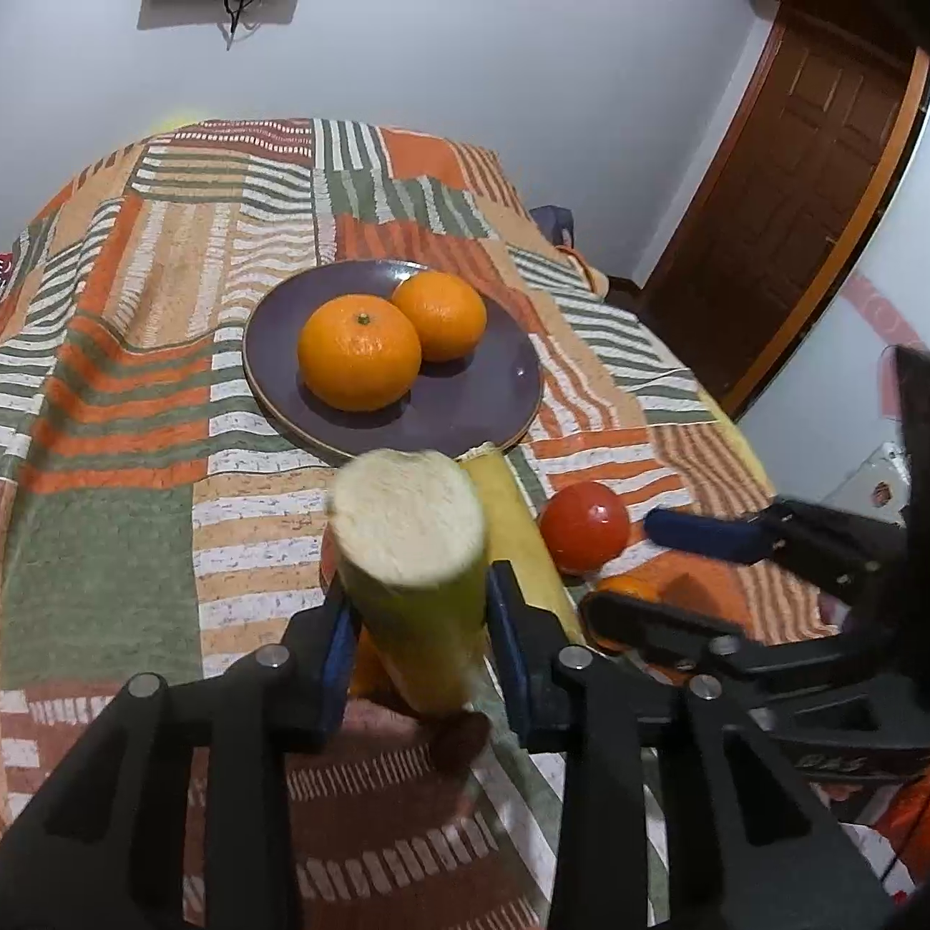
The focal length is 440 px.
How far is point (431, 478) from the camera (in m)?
0.09
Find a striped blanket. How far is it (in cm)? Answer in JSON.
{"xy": [81, 505], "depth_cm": 16.5}
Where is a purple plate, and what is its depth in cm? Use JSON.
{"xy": [471, 401], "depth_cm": 27.4}
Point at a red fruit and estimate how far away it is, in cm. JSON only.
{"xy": [582, 521], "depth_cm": 19.3}
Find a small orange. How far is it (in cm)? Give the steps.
Location: (360, 353)
Edge pixels: (297, 353), (421, 353)
Apparent span = 421 - 297 = 124 px
True span ≈ 6.5 cm
Depth = focal length * true span / apparent span = 440 * 6.5 / 124 = 23.1 cm
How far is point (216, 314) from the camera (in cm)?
26.8
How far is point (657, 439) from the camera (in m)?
0.31
